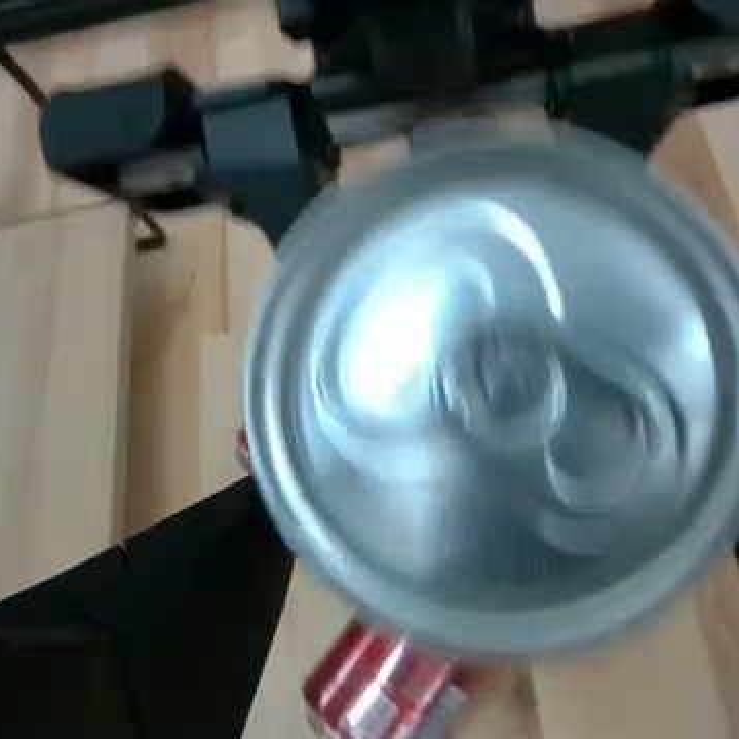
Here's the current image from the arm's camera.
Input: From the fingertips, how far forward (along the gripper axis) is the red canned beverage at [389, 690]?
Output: About 4.7in, forward only.
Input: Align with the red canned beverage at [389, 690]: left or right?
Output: That's left.
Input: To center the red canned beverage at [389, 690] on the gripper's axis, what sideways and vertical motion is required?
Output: You'd move 1.4in to the left and 6.4in down.
